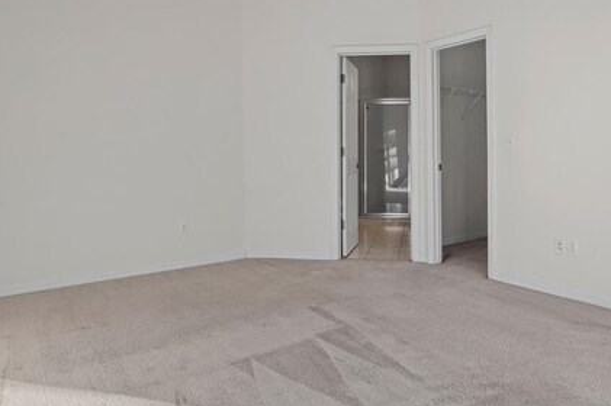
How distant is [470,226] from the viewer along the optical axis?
21.2 feet

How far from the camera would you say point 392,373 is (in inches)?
107

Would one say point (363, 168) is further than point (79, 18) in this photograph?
Yes

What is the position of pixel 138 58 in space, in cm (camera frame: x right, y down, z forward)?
(-144, -126, 501)

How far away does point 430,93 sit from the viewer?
16.2ft

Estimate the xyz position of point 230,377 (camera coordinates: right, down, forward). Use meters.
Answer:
(-0.35, 0.81, 2.78)

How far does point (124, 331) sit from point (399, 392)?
1.84 m

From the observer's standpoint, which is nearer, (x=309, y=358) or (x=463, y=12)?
(x=309, y=358)

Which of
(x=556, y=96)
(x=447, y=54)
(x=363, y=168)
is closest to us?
(x=556, y=96)

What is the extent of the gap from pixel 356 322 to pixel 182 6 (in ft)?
10.9

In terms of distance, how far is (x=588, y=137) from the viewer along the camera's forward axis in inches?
145

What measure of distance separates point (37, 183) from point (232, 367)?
2.71 m

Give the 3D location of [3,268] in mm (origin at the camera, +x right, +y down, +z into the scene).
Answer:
(-2299, 494, 4647)

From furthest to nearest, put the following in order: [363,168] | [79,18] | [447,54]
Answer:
[363,168], [447,54], [79,18]

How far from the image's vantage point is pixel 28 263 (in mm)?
4734

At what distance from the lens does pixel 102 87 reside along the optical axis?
4889 mm

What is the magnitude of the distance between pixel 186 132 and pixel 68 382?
284 cm

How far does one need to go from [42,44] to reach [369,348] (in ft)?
11.6

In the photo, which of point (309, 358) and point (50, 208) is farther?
point (50, 208)

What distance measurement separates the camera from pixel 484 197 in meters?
6.63

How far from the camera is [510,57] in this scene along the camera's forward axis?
4.20 metres

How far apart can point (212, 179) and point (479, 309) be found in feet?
9.16

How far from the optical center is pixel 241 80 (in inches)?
216
